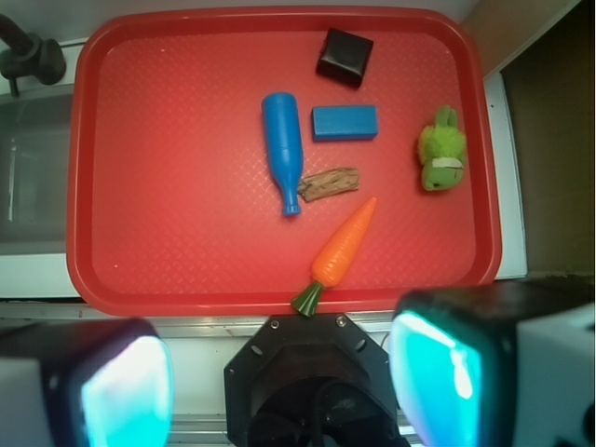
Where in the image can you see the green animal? (442, 149)
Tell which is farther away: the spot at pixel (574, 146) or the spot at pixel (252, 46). spot at pixel (252, 46)
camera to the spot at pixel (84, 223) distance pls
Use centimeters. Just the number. 28.7
